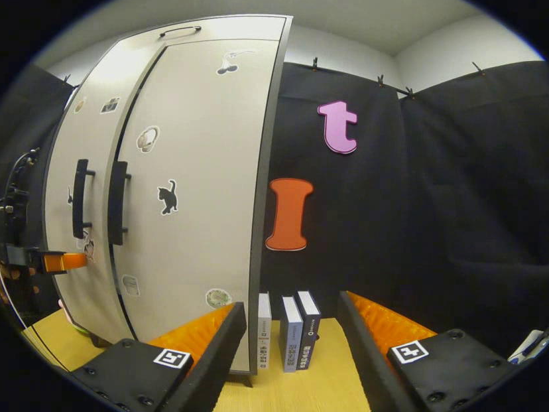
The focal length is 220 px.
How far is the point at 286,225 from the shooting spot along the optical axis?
0.85 metres

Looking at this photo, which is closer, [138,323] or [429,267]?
[138,323]

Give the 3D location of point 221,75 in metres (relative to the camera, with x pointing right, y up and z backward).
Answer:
(-0.103, 0.277, -0.318)

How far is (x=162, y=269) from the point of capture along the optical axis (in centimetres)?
30.5

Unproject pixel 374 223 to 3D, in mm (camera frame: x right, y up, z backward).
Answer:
(442, -85, -858)

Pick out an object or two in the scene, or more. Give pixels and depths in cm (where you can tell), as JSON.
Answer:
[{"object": "cabinet", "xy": [191, 184], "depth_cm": 31.1}, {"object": "black cloth wall", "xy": [457, 198], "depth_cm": 60.9}, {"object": "wooden table", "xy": [284, 398]}]

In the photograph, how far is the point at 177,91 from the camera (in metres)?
0.31

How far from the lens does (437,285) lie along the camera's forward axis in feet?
2.06

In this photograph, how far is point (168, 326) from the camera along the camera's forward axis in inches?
12.11

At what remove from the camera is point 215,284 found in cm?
31.6

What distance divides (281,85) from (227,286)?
0.95 m

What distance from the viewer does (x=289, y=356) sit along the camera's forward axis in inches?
18.41

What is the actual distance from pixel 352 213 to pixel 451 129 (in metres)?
0.65

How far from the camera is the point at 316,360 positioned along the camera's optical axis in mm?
517

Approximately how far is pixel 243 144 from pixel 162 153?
0.446 ft

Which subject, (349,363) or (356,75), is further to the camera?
(356,75)

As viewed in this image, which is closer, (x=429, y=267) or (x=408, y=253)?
(x=429, y=267)

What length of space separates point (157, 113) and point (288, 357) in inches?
29.49
